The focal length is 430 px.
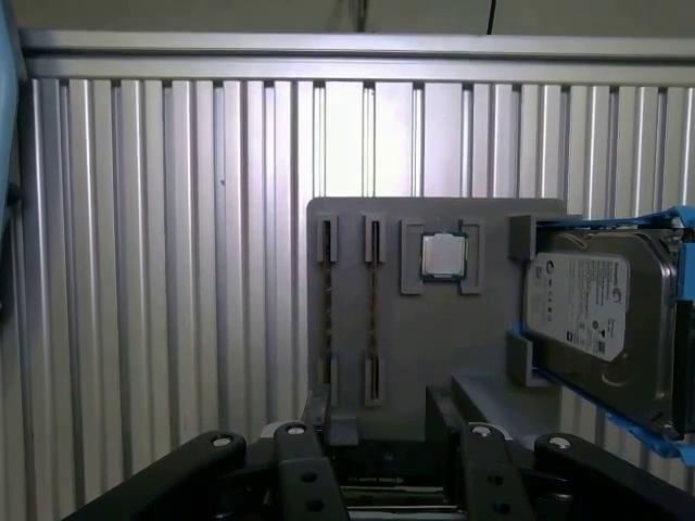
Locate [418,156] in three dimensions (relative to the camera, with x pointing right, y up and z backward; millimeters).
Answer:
(56, 86, -340)

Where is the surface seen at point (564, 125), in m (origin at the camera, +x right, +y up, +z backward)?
(0.176, 0.114, -0.346)

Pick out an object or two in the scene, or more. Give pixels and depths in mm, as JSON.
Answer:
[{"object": "hard drive", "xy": [593, 315], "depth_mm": 250}, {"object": "table slats", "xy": [163, 271], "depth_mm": 342}, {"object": "holder", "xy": [434, 335], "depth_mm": 342}, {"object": "processor", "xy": [441, 256], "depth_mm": 327}, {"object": "ram", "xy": [373, 315], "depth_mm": 338}]

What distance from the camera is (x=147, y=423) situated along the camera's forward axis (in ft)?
1.147

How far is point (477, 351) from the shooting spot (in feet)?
1.129

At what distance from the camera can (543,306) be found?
306 millimetres

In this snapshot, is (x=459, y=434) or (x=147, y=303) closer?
(x=459, y=434)

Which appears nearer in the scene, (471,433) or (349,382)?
(471,433)

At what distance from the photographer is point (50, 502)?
0.352 meters

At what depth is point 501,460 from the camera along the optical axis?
9.3cm

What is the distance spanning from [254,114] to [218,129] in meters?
0.031

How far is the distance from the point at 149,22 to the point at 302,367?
303 millimetres

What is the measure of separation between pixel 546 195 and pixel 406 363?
0.574ft

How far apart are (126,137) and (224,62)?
0.318 feet

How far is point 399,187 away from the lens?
1.119 feet

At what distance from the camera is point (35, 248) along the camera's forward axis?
339 millimetres

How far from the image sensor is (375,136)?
33.9 centimetres
